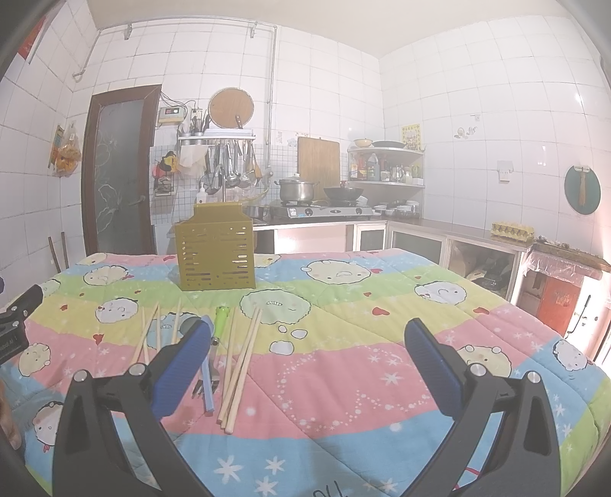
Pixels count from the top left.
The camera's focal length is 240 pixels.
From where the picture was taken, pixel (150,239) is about 150.4 cm away.
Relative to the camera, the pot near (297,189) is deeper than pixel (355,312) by 121.5 cm.
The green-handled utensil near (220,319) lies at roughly 30.8 cm from the camera.
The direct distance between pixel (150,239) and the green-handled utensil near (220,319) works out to 161.1 cm.
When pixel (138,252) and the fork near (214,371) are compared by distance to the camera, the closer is the fork near (214,371).
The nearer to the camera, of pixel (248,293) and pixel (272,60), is pixel (248,293).
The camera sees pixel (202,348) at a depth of 9.4 cm.
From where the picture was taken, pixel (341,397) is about 18.3 cm away.
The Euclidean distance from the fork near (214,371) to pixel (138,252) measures 174.9 cm.
